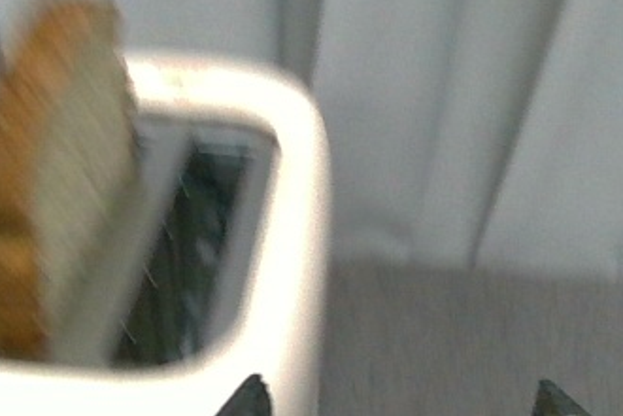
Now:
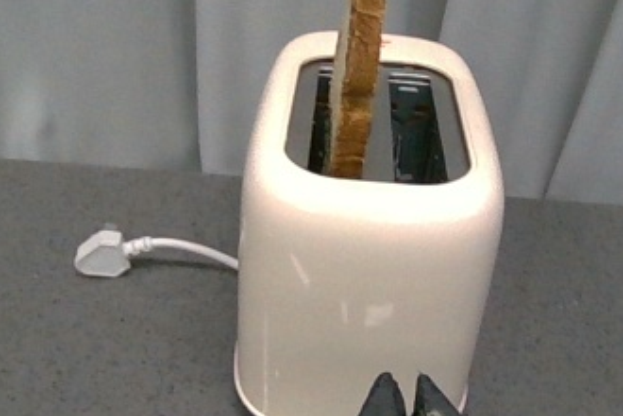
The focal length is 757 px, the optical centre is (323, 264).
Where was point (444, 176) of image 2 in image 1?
[201, 339]
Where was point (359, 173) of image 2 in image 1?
[41, 350]
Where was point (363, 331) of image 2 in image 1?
out of view
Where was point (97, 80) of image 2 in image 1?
out of view
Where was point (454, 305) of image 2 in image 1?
out of view
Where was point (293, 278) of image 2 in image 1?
out of view
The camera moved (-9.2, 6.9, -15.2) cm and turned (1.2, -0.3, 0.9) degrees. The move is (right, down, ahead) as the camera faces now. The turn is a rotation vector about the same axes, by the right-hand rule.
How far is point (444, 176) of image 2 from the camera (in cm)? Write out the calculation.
Match in image 1: (201, 339)
Lens distortion: small
With the camera's turn undone = (201, 339) rotated by (-1.2, 0.3, -0.9) degrees = (206, 357)
Parallax in x = 206 - 444 = -238 px
Pixels from centre = 206 - 323 = -117 px
Depth = (focal length · move right - pixels from centre · move ahead) / parallax = (757 · (-9.2) - (-117) · (-15.2)) / (-238) = (-6964.4 - 1778.4) / (-238) = -8742.8 / (-238) = 36.7 cm
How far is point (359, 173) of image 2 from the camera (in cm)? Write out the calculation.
Match in image 1: (41, 350)
Lens distortion: small
With the camera's turn undone = (41, 350) rotated by (-1.2, 0.3, -0.9) degrees = (46, 370)
Parallax in x = 46 - 359 = -313 px
Pixels from centre = 46 - 323 = -277 px
Depth = (focal length · move right - pixels from centre · move ahead) / parallax = (757 · (-9.2) - (-277) · (-15.2)) / (-313) = (-6964.4 - 4210.4) / (-313) = -11174.8 / (-313) = 35.7 cm
